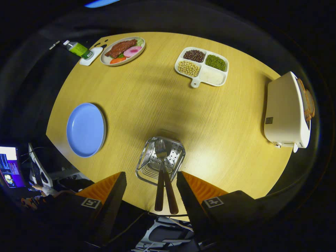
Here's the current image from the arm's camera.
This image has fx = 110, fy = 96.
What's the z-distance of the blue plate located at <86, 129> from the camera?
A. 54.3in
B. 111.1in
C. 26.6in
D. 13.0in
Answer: D
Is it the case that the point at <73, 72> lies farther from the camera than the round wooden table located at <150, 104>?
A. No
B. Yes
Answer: B
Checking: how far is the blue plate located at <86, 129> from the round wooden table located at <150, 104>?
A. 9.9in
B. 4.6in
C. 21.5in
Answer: A
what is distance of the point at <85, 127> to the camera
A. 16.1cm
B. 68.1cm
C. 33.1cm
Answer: C
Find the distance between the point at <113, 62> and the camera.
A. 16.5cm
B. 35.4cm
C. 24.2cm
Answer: B
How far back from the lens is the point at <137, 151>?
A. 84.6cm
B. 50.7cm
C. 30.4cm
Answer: C
